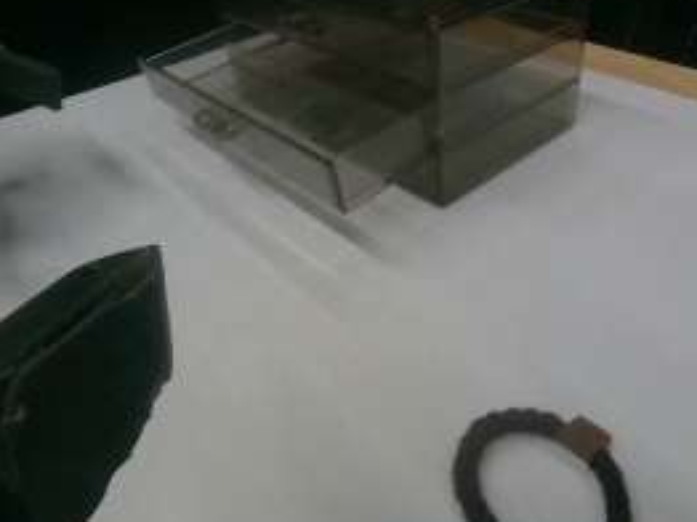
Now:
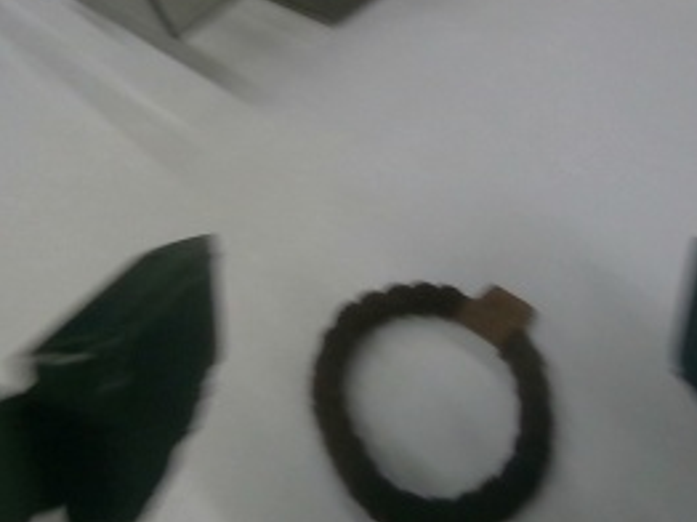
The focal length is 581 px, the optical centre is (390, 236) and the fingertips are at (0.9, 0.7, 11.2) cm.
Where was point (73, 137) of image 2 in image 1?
[242, 270]
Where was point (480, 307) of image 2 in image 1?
[572, 431]
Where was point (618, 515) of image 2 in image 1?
out of view
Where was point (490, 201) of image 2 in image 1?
[576, 353]
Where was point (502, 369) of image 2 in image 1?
[591, 477]
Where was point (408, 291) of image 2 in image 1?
[522, 414]
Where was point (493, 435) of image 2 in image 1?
out of view
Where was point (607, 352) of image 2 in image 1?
[667, 473]
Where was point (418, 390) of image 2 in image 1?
[531, 487]
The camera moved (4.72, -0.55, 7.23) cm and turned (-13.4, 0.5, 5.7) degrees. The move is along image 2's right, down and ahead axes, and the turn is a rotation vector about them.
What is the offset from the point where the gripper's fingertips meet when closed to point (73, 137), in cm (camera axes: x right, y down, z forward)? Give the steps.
In image 1: (242, 270)
Lens distortion: small
Without the rotation = (242, 270) rotated by (13.4, -0.5, -5.7) degrees = (232, 148)
Disparity in x = 232 - 73 = 159 px
Pixels from centre = 232 - 390 = -158 px
Depth = (focal length * move right - pixels from centre * move ahead) / disparity = (581 * 4.72 - (-158) * 7.23) / 159 = (2742.32 - (-1142.34)) / 159 = 3884.66 / 159 = 24.4 cm
Right of the camera = (x - centre x) * depth / focal length = (73 - 390) * 24.4 / 581 = -13.3 cm
Down from the camera = (y - centre y) * depth / focal length = (137 - 236) * 24.4 / 581 = -4.2 cm
From the fingertips = (right, down, depth) - fingertips = (-13.3, -4.2, 24.4) - (0.9, 0.7, 11.2) = (-14.2, -4.9, 13.2) cm
Between the fingers? no
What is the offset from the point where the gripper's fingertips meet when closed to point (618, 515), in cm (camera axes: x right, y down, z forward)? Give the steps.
In image 1: out of view, so can't triangulate
Estimated depth: about 12.3 cm
Right of the camera = (x - centre x) * depth / focal length = (618 - 390) * 12.3 / 581 = 4.8 cm
Down from the camera = (y - centre y) * depth / focal length = (515 - 236) * 12.3 / 581 = 5.9 cm
From the fingertips = (right, down, depth) - fingertips = (4.8, 5.9, 12.3) - (0.9, 0.7, 11.2) = (3.9, 5.2, 1.1) cm
Between the fingers? no
